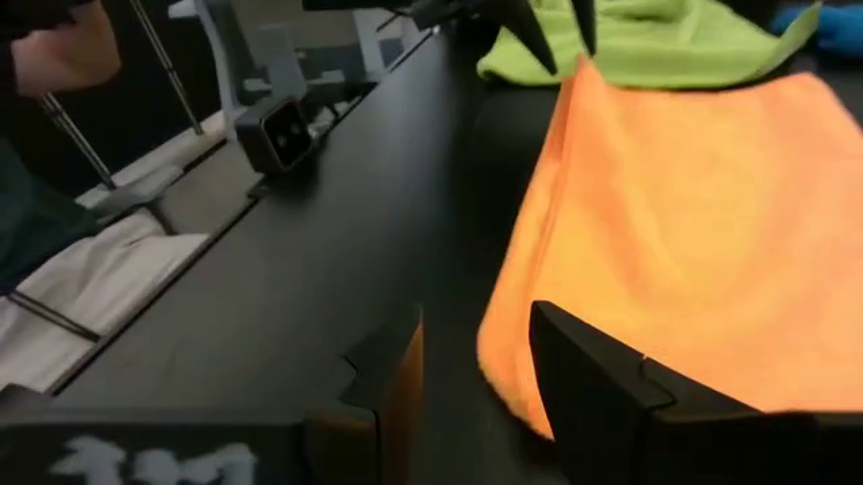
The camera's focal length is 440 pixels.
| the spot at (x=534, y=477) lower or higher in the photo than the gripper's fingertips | lower |
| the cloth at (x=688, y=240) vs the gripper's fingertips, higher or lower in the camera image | higher |
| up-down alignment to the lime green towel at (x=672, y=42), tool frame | 8.9 centimetres up |
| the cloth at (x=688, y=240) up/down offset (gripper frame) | 2.2 centimetres down |
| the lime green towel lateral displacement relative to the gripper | 20.0 centimetres right |
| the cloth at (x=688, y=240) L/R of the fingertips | right |
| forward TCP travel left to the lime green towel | 32.9 centimetres |
